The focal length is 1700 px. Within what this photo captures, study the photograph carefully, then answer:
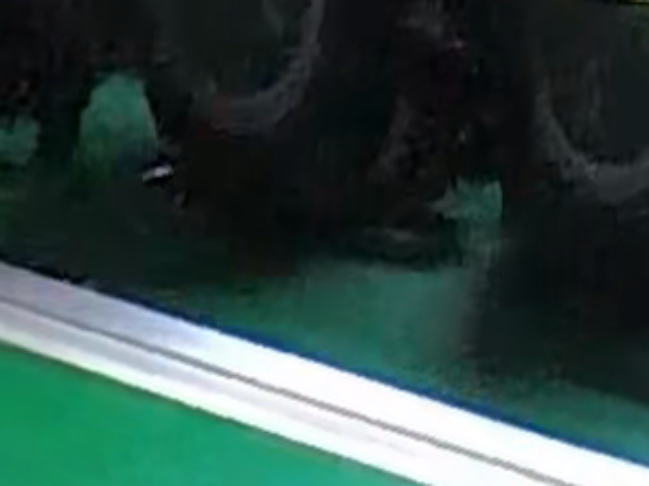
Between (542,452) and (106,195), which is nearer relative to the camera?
(542,452)

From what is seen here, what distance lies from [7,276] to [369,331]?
0.194 meters

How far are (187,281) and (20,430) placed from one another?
18.3 cm

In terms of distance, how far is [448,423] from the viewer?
689 mm

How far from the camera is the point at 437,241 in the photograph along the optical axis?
83.6 cm

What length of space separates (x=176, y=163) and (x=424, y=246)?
0.423 feet

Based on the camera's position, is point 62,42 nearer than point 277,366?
No

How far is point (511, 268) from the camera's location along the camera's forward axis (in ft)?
2.708

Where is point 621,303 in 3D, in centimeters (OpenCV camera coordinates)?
(14.1, 2.9, 80.1)

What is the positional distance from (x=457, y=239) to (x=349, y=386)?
14.7 centimetres

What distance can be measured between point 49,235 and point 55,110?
0.211 feet

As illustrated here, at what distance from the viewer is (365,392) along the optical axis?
70.5cm

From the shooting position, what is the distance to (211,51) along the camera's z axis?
2.645ft

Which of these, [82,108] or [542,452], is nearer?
[542,452]

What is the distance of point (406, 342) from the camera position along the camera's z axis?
0.862 m

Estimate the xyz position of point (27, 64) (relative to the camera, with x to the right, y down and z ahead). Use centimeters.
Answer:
(-14.4, -8.8, 85.5)

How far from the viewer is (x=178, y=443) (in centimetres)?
70.1

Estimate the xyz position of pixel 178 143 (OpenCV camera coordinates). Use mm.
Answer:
(-71, -49, 847)

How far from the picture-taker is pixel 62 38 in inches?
32.89

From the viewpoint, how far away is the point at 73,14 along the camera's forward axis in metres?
0.826

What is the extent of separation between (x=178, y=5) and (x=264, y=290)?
0.164 metres
